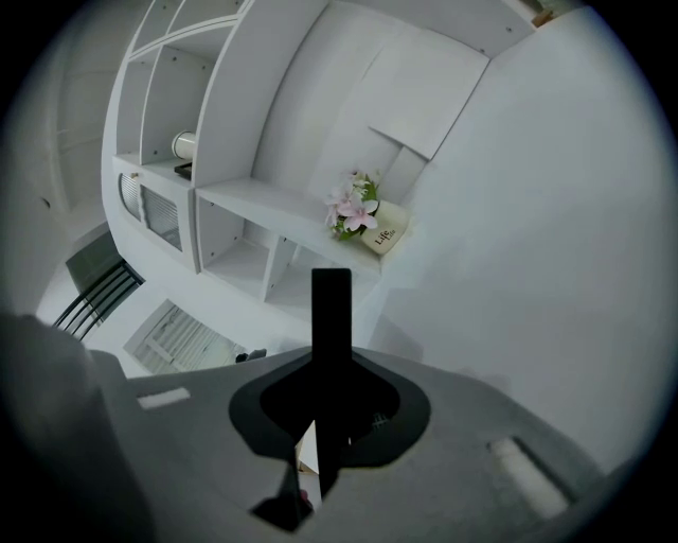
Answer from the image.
For this photo, is pixel (233,181) or pixel (429,171) closer to the camera?
=> pixel (429,171)
Estimate how far from the lens pixel (266,292) is. No need to be exact.
=> 45 cm
What's the depth to pixel (199,230)? No need to be exact.
=> 35 cm
Camera-to-pixel (295,138) range? No need to be exact.
=> 39 cm
Where along the depth axis is pixel (389,157), counting from the camera? No need to be exact.
=> 38 cm
Can you tell how far pixel (300,125) is from the camera? No need to be exact.
=> 37 cm
